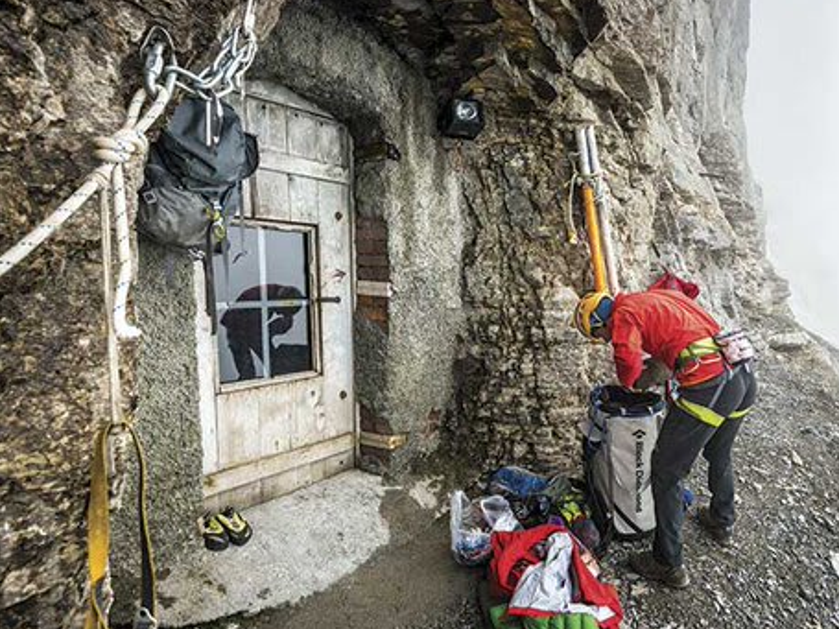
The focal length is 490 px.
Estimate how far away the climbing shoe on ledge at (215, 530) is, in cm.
284.9
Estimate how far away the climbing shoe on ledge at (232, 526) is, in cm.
291.6
